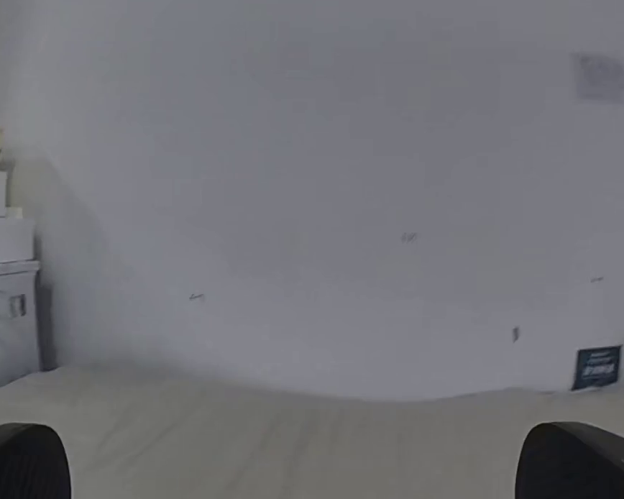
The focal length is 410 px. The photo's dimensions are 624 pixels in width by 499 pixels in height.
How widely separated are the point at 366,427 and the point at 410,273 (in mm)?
446

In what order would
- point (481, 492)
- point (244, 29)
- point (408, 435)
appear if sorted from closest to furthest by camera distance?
1. point (481, 492)
2. point (408, 435)
3. point (244, 29)

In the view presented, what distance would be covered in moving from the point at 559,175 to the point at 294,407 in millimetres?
1004

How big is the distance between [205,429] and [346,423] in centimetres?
33.3

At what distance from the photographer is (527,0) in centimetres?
103.7

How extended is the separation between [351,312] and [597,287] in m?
0.767

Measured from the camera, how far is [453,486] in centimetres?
64.0

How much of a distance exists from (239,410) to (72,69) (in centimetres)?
135.2

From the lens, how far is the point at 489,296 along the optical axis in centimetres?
110.5

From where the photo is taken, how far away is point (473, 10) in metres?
1.068

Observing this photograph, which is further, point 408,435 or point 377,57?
point 377,57

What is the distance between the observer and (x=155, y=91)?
123.1 cm

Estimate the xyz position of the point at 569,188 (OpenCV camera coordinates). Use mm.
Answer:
(768, -173, 1056)

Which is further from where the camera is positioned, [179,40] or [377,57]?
[179,40]

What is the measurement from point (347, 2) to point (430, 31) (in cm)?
27.6

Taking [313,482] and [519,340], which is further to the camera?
[519,340]

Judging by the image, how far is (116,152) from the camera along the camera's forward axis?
1.262 metres

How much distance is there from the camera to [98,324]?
1.296 m

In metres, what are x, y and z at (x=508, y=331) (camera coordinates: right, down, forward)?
(0.576, 0.246, 1.098)

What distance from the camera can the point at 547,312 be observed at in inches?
42.48

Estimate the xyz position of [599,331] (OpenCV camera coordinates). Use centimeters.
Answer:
(89.2, 26.6, 105.2)

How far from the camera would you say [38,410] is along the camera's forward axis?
813 millimetres

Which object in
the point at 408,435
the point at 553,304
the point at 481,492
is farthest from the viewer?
the point at 553,304
